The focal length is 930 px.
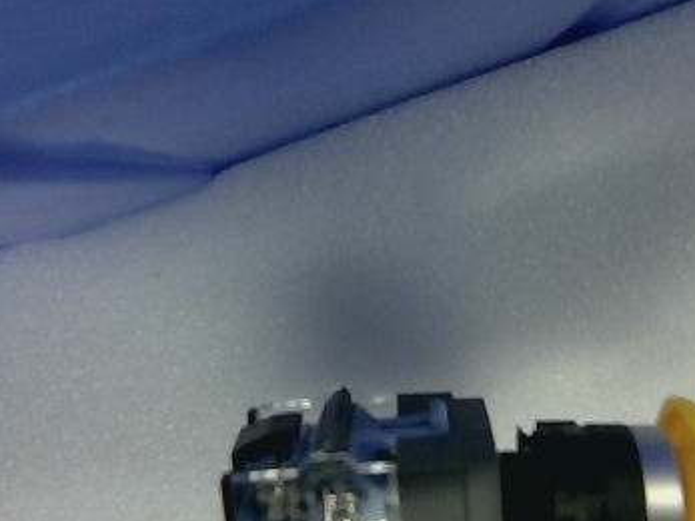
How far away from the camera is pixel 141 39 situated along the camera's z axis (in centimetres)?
7.6

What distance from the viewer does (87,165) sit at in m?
0.11

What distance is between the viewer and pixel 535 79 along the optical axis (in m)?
0.18

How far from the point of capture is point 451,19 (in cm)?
10.5

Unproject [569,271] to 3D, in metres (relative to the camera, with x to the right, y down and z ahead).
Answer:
(0.045, 0.002, 0.186)

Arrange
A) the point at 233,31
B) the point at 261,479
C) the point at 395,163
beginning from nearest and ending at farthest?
the point at 233,31 < the point at 261,479 < the point at 395,163

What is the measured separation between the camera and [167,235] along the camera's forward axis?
0.615ft

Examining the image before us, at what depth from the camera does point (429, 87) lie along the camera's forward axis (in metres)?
0.17

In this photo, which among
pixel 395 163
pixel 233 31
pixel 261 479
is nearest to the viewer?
pixel 233 31

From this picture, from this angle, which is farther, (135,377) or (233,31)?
(135,377)

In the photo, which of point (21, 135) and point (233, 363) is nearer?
point (21, 135)

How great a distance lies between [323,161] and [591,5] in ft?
0.21

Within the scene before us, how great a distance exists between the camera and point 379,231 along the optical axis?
18.6 centimetres

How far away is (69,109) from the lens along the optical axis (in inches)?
3.22

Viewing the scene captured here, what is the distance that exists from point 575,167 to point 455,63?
46 mm

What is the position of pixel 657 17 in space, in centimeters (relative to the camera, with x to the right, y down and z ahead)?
(6.2, -4.8, 18.2)

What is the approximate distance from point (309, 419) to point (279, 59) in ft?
0.36

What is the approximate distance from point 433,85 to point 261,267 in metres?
0.05

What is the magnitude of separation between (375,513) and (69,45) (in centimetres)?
7.3

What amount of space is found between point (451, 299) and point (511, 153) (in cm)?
3.2

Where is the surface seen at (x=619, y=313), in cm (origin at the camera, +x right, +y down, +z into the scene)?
(5.5, 1.1, 18.6)

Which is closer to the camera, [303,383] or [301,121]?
[301,121]

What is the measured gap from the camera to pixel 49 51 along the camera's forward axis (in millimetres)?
76
